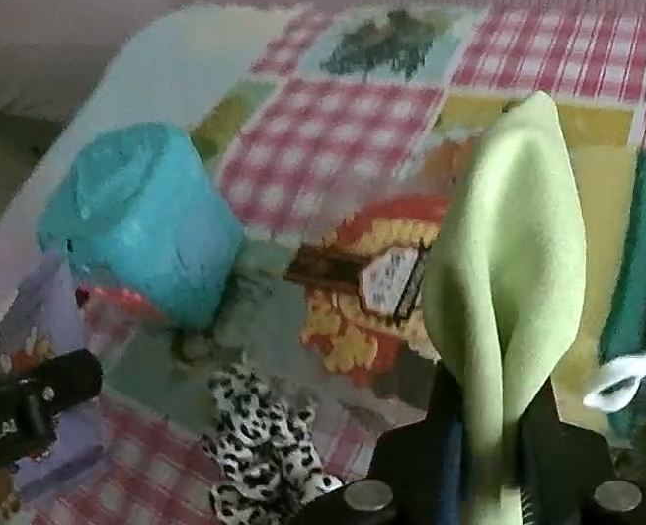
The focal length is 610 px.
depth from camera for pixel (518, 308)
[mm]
106 mm or so.

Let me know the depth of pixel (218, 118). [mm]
Approximately 427 mm.

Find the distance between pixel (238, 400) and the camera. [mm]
The depth is 230 mm.

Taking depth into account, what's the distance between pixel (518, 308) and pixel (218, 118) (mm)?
It's about 358 mm.

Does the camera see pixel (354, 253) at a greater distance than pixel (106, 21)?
No

